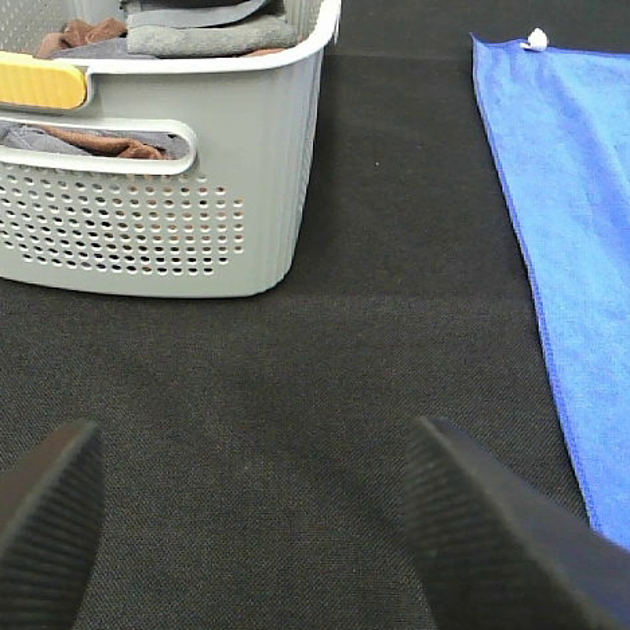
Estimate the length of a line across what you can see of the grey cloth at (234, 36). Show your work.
Actual size: about 15.0 cm
Edges: (127, 46), (295, 31)
Size in pixels = sqrt((295 - 127)^2 + (46 - 31)^2) = 169 px
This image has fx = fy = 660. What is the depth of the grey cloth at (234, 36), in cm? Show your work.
Distance = focal length * actual size / size in pixels = 660 * 15.0 / 169 = 58.6 cm
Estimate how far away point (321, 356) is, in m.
0.436
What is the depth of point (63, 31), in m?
0.632
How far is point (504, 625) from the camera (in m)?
0.082
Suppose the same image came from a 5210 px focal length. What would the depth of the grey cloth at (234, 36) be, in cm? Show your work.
Distance = focal length * actual size / size in pixels = 5210 * 15.0 / 169 = 462.4 cm
